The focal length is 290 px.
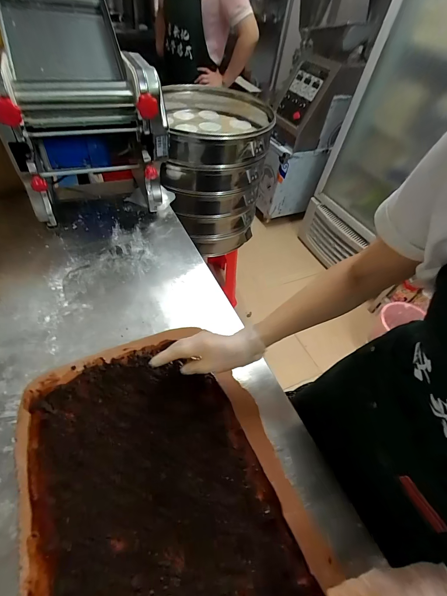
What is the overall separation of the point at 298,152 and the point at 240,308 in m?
1.032

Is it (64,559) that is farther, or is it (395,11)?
(395,11)

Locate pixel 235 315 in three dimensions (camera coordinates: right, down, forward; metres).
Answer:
(0.026, 0.040, 0.650)

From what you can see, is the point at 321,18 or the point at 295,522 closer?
the point at 295,522

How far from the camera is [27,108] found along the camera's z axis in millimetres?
570

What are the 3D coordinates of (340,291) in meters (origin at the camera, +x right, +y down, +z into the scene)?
(0.184, -0.011, 0.467)

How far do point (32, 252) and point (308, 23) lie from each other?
2124 mm

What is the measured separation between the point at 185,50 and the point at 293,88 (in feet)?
2.635

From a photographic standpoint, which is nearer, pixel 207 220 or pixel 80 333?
pixel 80 333

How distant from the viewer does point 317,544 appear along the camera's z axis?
0.421 metres

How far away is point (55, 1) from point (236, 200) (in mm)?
683

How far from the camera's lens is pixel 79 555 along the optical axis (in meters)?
0.366

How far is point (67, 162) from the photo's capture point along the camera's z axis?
785 millimetres

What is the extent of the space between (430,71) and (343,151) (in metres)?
0.537

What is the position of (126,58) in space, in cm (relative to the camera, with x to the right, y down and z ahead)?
(-22.6, -54.9, 65.3)

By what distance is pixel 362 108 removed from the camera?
158.5cm

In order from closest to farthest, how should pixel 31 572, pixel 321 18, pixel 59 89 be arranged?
pixel 31 572 → pixel 59 89 → pixel 321 18

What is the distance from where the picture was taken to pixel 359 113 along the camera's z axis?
160.5 centimetres

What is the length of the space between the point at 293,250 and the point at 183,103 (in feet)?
3.781

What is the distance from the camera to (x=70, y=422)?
1.535ft

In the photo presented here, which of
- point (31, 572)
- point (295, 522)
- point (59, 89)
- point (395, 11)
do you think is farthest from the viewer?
point (395, 11)

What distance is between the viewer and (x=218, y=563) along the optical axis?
15.32 inches

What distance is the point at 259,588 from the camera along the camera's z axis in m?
0.379
